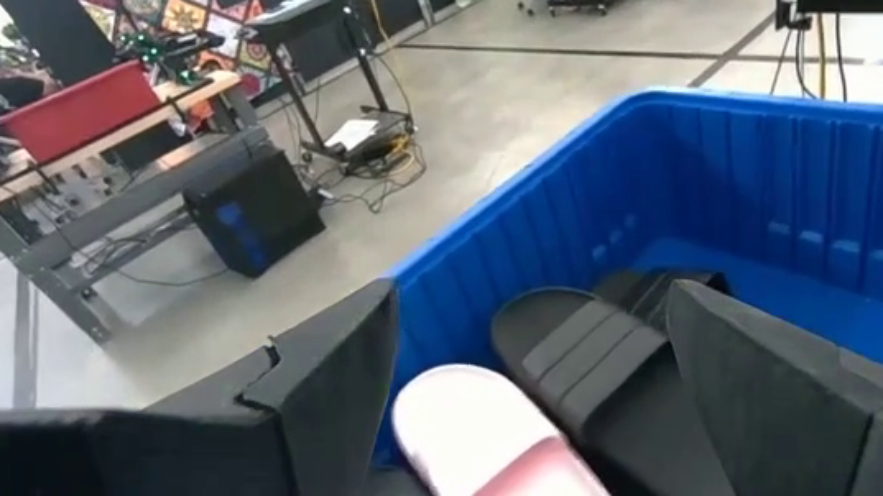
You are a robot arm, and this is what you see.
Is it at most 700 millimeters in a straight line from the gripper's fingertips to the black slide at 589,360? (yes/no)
yes
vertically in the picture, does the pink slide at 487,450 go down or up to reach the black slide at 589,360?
up
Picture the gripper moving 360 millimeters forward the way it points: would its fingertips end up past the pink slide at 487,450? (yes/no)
yes
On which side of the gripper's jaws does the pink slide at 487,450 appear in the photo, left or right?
left
